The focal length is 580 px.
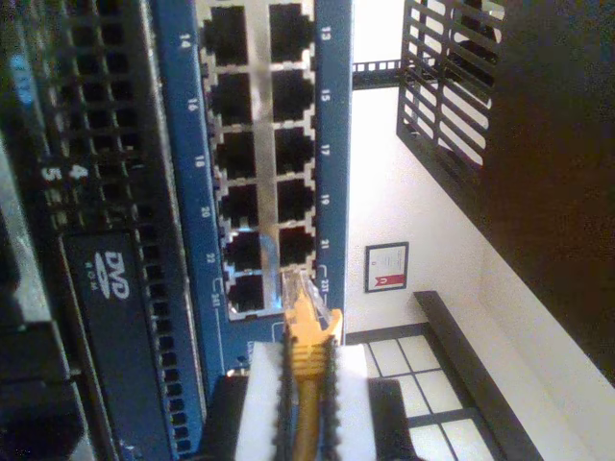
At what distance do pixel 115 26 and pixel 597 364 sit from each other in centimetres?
28.4

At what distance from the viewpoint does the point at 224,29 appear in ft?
0.417

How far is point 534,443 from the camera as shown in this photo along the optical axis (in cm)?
277.8

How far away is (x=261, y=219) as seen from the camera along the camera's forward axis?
0.501 ft

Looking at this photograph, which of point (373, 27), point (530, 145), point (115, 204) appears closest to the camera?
point (115, 204)

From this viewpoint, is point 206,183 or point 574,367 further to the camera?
point 574,367

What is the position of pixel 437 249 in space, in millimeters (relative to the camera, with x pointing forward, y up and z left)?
(3461, -124, -726)

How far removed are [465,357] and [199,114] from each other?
3375mm

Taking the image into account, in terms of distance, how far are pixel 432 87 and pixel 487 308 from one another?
131.86 inches

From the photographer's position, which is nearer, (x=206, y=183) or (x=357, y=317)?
(x=206, y=183)

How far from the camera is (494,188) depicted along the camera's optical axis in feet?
1.297

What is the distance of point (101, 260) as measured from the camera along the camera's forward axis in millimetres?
137

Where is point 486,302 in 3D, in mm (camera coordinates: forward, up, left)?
(3651, -459, -1068)

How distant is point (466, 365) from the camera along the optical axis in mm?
3257

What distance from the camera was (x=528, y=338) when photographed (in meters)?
3.167

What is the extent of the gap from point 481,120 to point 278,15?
1.029 ft

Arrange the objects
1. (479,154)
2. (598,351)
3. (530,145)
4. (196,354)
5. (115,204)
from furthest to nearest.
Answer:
(479,154), (530,145), (598,351), (196,354), (115,204)

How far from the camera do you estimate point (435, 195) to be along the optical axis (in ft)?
10.527

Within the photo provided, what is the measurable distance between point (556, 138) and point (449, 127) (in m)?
0.144

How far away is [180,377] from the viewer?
0.160 m

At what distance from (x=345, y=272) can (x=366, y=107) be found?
9.025ft

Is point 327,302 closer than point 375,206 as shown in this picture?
Yes

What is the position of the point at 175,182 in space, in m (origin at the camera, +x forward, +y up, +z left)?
(0.140, 0.011, 0.033)
